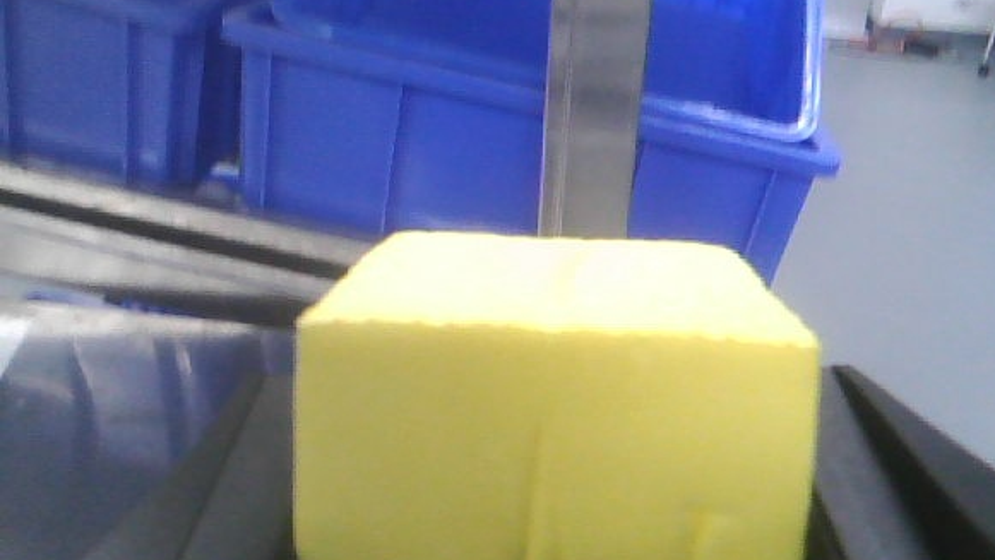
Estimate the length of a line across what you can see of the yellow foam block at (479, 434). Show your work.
Actual span ≈ 4.9 cm
Edge pixels: (297, 434), (814, 434)
Apparent span = 814 − 297 = 517 px
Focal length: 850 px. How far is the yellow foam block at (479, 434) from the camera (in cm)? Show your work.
Depth = focal length × actual span / apparent span = 850 × 4.9 / 517 = 8.1 cm
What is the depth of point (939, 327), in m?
1.805
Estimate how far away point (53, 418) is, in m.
0.511
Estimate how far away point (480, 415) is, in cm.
7.8
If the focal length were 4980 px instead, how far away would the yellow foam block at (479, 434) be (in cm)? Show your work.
Depth = focal length × actual span / apparent span = 4980 × 4.9 / 517 = 47.2 cm
